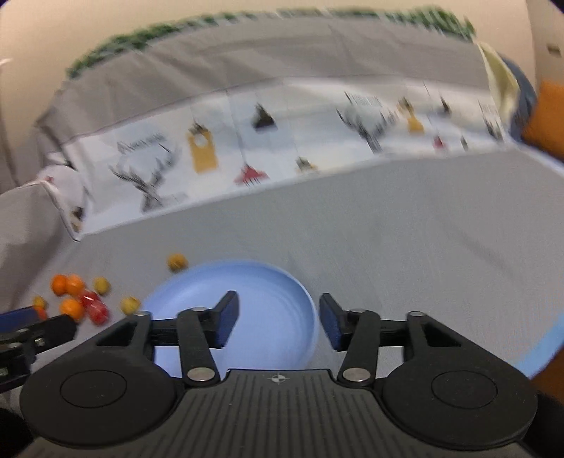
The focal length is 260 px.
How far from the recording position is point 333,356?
0.228 metres

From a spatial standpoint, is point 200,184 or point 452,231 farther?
point 200,184

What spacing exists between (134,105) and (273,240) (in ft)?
1.757

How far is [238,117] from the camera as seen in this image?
0.623m

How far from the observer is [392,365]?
188 millimetres

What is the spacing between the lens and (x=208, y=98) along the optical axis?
0.594 m

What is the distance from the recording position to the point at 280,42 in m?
0.572

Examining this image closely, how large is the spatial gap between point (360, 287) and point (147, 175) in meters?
0.584

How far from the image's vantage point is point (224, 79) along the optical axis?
58.3 centimetres

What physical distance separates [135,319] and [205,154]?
2.029 feet

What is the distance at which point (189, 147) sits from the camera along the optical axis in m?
0.626

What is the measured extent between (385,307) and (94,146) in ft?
2.423

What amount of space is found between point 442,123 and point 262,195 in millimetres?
683

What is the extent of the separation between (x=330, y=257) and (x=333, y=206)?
0.148m

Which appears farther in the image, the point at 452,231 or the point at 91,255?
the point at 91,255

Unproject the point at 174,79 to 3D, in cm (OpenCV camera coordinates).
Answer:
(-27.2, -40.9, 55.9)

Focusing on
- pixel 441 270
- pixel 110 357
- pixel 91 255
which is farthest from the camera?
pixel 91 255

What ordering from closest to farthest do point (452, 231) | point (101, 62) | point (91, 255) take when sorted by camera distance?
point (452, 231)
point (91, 255)
point (101, 62)

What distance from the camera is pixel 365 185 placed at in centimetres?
53.9

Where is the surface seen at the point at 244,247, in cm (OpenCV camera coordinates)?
(-5.3, 1.7, 40.3)

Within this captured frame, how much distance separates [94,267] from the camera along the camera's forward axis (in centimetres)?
39.8

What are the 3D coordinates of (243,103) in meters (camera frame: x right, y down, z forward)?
(-0.093, -0.341, 0.612)

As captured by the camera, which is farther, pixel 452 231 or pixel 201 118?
pixel 201 118
